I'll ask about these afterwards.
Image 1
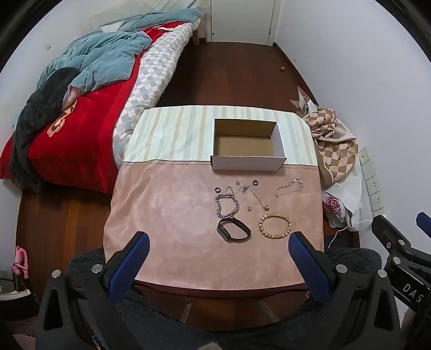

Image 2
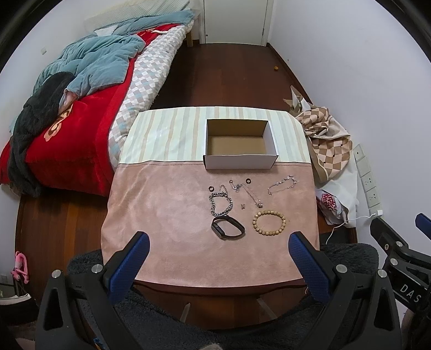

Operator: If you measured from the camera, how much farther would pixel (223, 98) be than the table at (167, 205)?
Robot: The gap is 82.4 cm.
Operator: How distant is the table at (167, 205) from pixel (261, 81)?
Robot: Close to 143.8 cm.
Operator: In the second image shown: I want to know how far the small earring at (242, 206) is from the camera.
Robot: The camera is 39.5 cm from the small earring at (242, 206).
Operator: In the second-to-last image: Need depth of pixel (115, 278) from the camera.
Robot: I'd say 6.0 cm.
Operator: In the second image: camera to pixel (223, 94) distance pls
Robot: Close to 124.3 cm.
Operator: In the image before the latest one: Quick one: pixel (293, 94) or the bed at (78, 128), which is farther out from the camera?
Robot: It would be pixel (293, 94).
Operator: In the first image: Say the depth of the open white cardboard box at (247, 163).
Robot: I'd estimate 39.8 cm.
